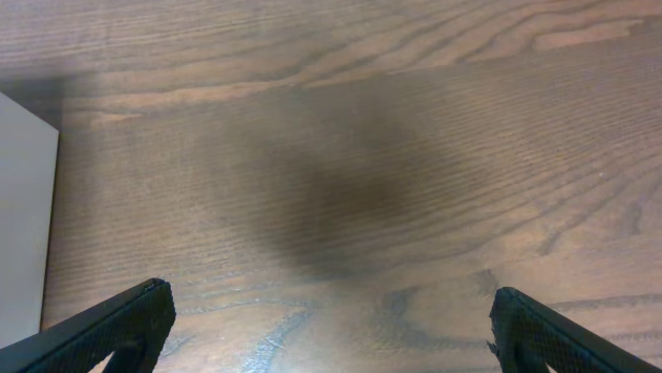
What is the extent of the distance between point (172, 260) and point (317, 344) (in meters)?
0.12

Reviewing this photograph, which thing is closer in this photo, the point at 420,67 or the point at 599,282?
the point at 599,282

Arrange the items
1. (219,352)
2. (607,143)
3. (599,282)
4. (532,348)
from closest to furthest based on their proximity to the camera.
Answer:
1. (532,348)
2. (219,352)
3. (599,282)
4. (607,143)

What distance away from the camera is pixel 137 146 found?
0.27 meters

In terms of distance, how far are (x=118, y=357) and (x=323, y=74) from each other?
26.7cm

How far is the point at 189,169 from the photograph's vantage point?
0.27 m

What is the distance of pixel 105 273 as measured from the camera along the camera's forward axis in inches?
9.42

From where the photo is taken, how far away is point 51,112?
28.3 centimetres

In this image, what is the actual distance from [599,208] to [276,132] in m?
0.26

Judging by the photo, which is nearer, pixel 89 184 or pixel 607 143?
pixel 89 184

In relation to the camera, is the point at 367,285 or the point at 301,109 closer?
the point at 367,285

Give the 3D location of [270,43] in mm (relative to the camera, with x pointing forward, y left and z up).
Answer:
(313, 56, 132)

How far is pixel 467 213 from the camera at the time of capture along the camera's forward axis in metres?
0.26

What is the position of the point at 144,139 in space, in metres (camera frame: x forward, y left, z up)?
(0.277, 0.153, 0.039)

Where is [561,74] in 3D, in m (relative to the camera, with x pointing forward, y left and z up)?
(0.310, -0.212, 0.103)

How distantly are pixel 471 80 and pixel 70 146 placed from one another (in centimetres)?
34.5

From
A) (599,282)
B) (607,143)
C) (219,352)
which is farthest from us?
(607,143)

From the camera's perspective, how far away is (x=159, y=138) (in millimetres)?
277

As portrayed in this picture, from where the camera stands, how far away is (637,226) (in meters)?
0.26

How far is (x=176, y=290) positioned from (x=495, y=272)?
22.8cm

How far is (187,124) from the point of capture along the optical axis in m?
0.28

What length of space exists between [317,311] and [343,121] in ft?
0.50

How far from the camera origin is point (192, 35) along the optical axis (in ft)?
1.03
